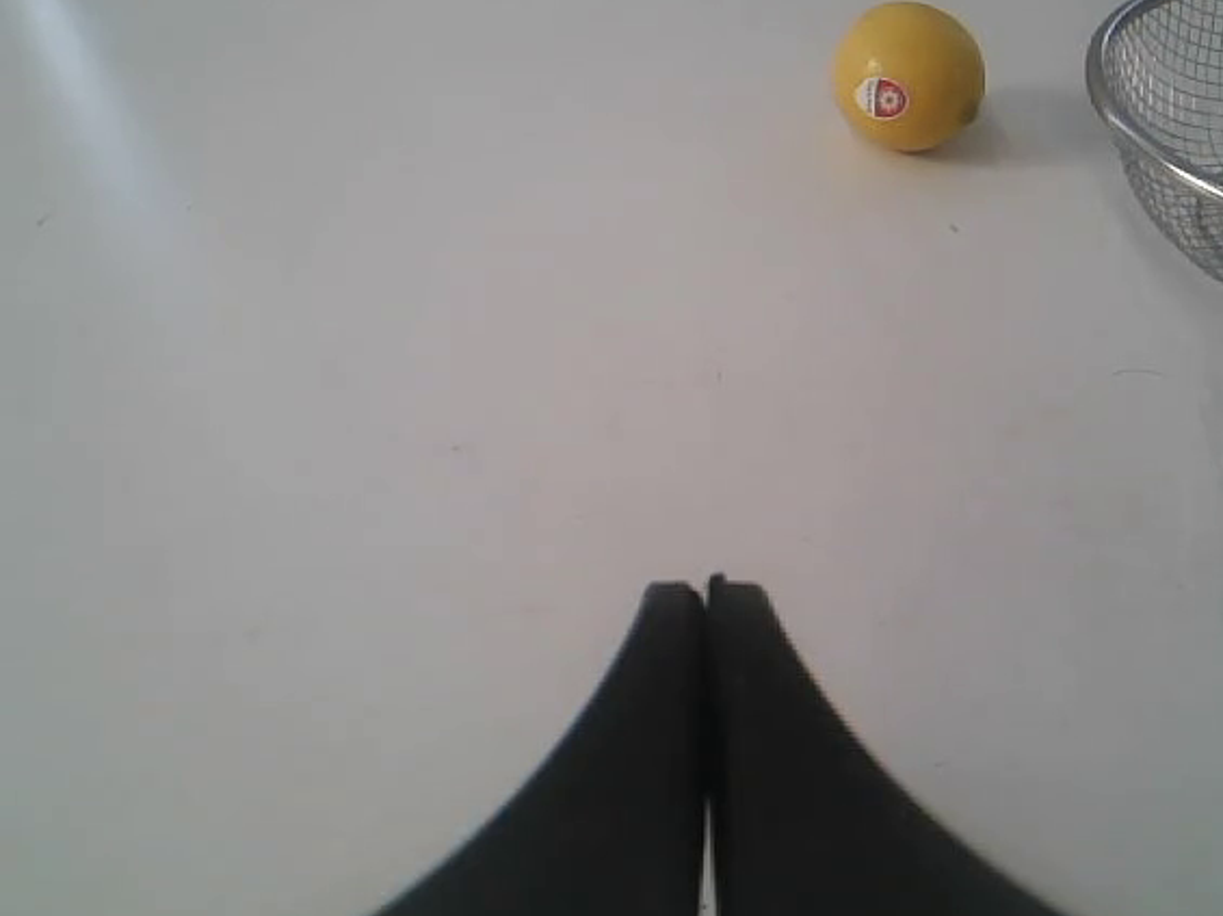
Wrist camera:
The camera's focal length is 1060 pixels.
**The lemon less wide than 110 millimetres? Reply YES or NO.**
YES.

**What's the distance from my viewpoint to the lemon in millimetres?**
413 millimetres.

